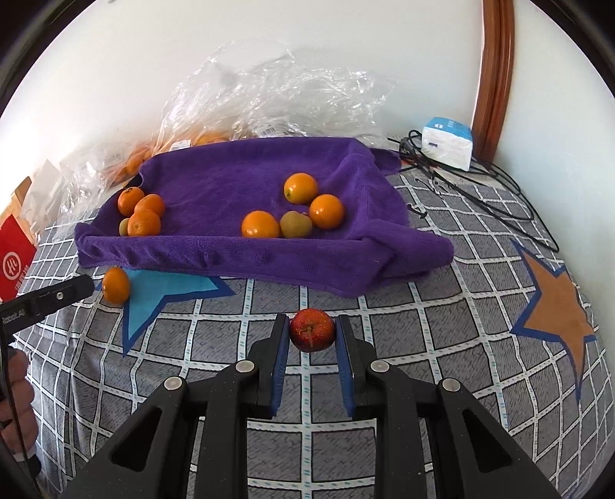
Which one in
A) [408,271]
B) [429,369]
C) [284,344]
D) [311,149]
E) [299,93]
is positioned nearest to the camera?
[284,344]

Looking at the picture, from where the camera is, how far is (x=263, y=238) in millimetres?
164

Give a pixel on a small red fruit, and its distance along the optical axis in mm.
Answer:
(311, 329), 106 mm

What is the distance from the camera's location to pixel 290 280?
0.178 meters

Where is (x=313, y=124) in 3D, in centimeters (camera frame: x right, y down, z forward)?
(0.2, -22.1, 33.7)

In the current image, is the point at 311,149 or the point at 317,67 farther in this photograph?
the point at 317,67

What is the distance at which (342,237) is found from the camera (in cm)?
19.7

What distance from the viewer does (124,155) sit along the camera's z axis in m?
0.310

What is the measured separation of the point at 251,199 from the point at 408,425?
24.7 cm

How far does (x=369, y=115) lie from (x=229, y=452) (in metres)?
0.440

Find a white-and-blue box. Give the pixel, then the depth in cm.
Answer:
[448, 143], 29.8 cm

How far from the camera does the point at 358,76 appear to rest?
0.885 feet

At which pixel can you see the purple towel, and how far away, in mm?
(246, 188), 264 mm

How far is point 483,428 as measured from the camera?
4.2 centimetres

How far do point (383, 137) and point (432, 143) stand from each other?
0.085m

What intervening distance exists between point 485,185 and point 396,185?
17.2cm

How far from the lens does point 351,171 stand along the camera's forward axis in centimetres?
23.5

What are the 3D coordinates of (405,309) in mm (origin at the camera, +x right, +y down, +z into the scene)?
(67, 35, 159)

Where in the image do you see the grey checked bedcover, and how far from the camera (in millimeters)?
(442, 338), 140 millimeters

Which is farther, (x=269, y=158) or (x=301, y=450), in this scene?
(x=269, y=158)

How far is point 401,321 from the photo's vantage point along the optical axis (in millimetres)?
154
